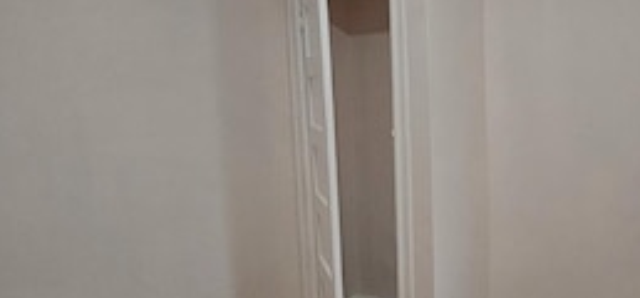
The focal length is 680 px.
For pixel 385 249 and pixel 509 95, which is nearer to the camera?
pixel 509 95

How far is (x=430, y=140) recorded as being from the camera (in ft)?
9.54

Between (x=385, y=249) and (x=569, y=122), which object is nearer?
(x=569, y=122)

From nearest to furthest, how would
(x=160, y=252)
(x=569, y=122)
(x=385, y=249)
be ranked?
(x=569, y=122), (x=160, y=252), (x=385, y=249)

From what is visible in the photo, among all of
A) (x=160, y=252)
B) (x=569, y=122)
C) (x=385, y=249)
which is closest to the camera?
(x=569, y=122)

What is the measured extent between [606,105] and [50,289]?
235 cm

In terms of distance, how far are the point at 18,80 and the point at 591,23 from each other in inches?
87.4

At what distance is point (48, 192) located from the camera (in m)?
2.96

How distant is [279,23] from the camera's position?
354 cm

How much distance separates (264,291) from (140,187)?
85cm

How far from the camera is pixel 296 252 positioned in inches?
145

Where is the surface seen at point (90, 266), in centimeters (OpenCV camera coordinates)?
(-91, 49, 308)

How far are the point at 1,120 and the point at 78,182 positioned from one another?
360mm

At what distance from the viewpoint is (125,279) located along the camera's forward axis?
10.4 ft

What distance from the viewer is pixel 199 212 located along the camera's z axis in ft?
11.0

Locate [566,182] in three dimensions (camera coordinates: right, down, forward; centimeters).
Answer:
(108, 14, 280)

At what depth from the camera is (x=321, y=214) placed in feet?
10.7

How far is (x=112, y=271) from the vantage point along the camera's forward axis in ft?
10.3

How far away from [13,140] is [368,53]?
1788 millimetres

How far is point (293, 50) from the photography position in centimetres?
349

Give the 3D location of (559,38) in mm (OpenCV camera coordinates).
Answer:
(1017, -473, 2745)

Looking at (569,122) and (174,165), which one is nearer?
(569,122)

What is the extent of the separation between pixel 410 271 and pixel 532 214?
2.02ft
